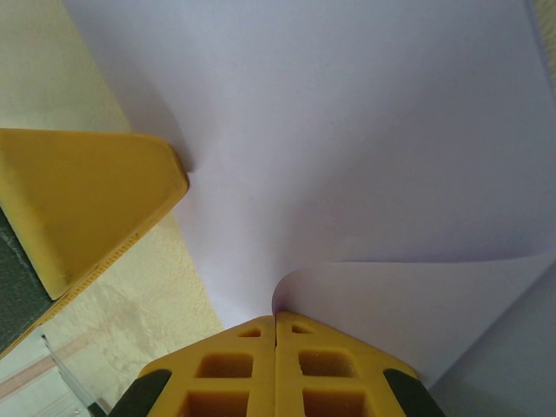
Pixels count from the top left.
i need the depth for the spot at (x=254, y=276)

9.5 centimetres.

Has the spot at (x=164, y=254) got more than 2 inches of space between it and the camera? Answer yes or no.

Yes.

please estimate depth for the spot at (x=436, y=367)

6.5 centimetres.

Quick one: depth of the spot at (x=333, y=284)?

7.6 centimetres.

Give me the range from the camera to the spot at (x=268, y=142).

7.3 centimetres.

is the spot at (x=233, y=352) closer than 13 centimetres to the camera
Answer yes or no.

Yes.

